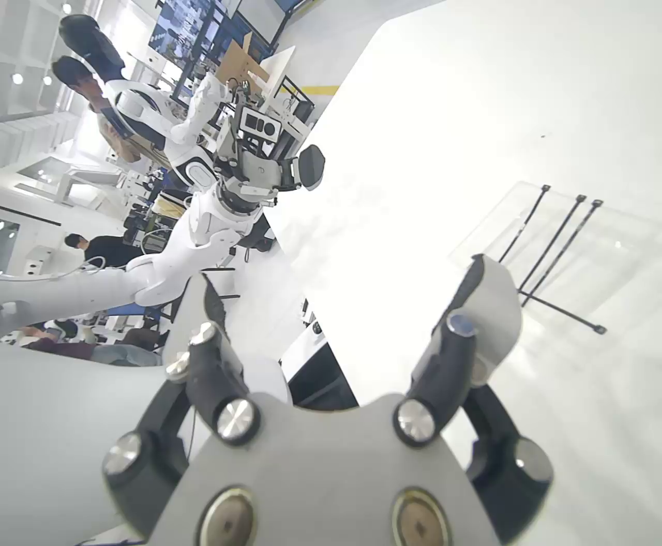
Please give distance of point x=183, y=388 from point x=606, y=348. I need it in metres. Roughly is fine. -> 0.27 m.
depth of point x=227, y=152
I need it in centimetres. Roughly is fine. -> 29 cm.
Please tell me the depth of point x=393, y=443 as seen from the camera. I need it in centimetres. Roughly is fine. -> 5 cm.
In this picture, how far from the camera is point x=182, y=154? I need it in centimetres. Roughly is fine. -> 127 cm.
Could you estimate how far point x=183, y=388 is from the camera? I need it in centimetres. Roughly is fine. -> 8 cm.
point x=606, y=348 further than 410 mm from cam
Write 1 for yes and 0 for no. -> 0
